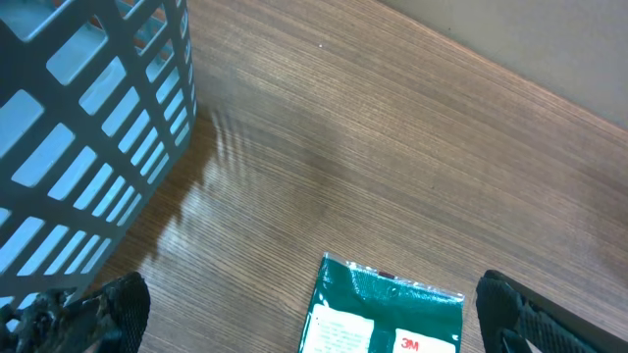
How far do the fingertips need to slide left or right to match up with the grey plastic lattice basket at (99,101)? Reply in plain English.
98 millimeters left, more or less.
What's the along-axis gap between the gripper tips and the grey plastic lattice basket? Reply in plain English.
Looks like 74 millimeters.
how far up or down should you move the gripper, in its own frame, to line up on the grey plastic lattice basket? Reply in plain English.
It's 40 millimeters up.
